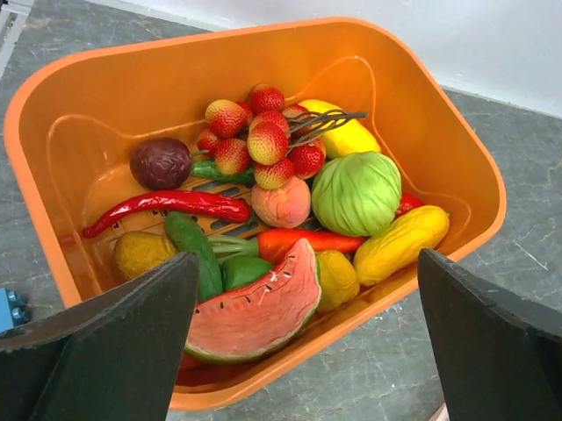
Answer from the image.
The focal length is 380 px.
Q: What is the distance between the camera and point (169,184)? No need to be exact. Don't use digits.
A: Three hundred ninety-four millimetres
Q: Say the depth of point (349,31). No need to be exact. Don't use digits.
A: Four hundred eleven millimetres
Q: Can you estimate how far point (46,401) is from point (314,271)? No need to be exact. Don't use digits.
A: Two hundred eighty-three millimetres
Q: Find the distance between point (49,296) and the camera. No need to be exact. Don't use digits.
A: Three hundred seventy-four millimetres
Q: So how far is point (67,184) from point (327,141)? No need to be exact. Don't use digits.
A: Two hundred sixty-nine millimetres
